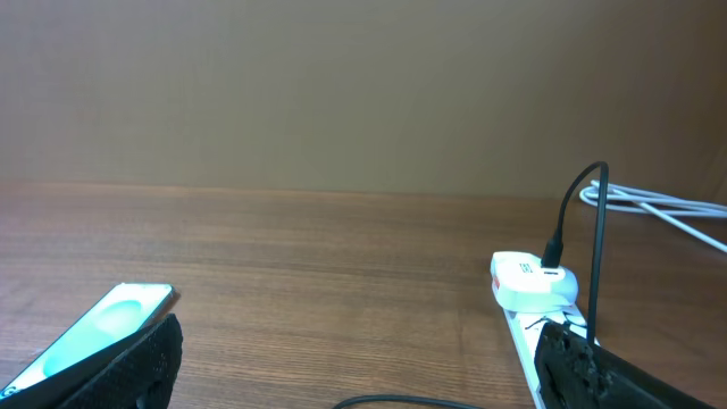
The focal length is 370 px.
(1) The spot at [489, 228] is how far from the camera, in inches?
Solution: The camera is 20.6 inches from the spot at [489, 228].
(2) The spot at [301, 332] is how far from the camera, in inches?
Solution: The camera is 13.6 inches from the spot at [301, 332].
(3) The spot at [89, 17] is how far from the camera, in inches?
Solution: The camera is 22.0 inches from the spot at [89, 17].
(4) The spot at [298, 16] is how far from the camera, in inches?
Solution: The camera is 21.0 inches from the spot at [298, 16].
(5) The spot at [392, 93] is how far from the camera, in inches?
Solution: The camera is 22.4 inches from the spot at [392, 93].
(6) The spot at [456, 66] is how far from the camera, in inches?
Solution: The camera is 21.4 inches from the spot at [456, 66].
